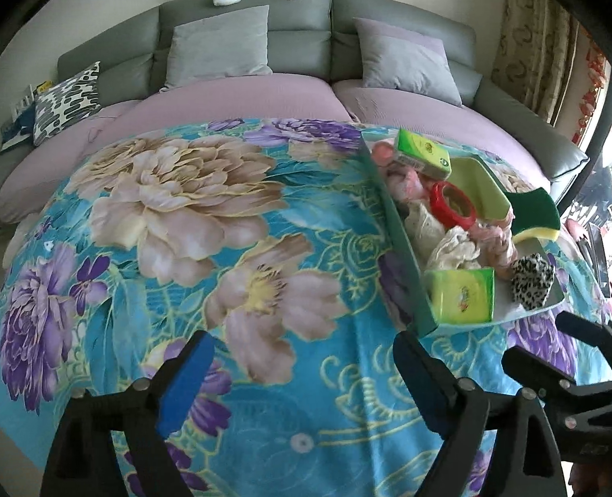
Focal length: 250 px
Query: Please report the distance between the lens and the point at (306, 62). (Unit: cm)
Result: Depth: 79.5 cm.
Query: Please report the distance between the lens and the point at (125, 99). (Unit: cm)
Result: Depth: 75.5 cm.
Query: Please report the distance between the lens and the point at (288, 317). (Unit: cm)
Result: Depth: 18.6 cm.
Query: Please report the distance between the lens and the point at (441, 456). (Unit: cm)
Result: Depth: 3.9 cm.
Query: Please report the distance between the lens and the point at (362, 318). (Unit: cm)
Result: Depth: 18.8 cm.
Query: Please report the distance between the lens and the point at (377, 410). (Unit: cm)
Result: Depth: 14.1 cm.
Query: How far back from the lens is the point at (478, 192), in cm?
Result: Somewhere near 22.9 cm.
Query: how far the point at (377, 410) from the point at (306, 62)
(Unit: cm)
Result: Roughly 108.9 cm.
